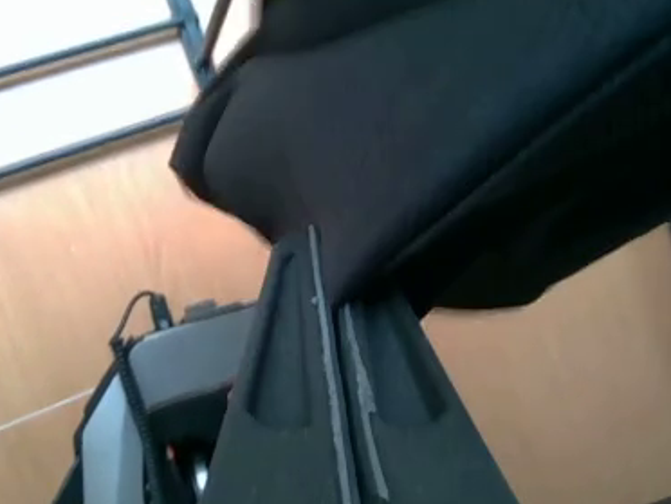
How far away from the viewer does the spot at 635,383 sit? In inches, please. roughly 56.2 in
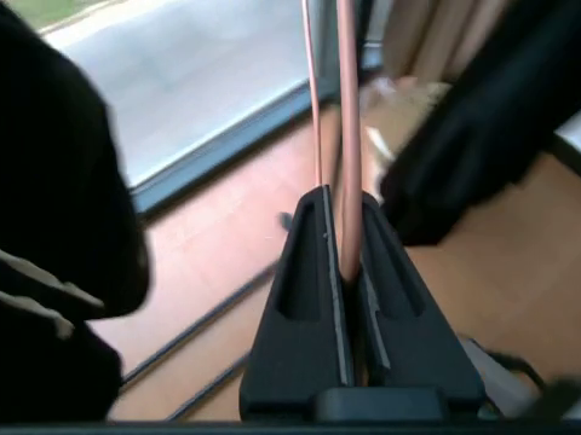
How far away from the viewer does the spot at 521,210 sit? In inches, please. roughly 53.2 in
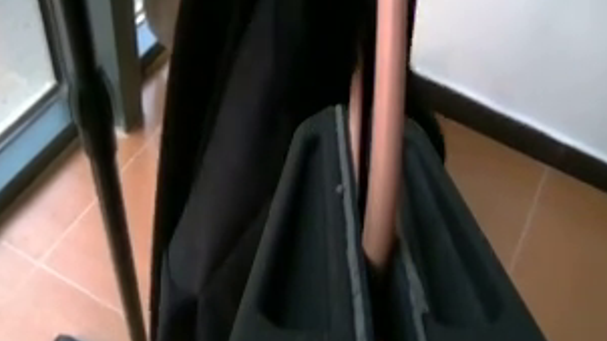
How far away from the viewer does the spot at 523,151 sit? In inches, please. roughly 64.7 in
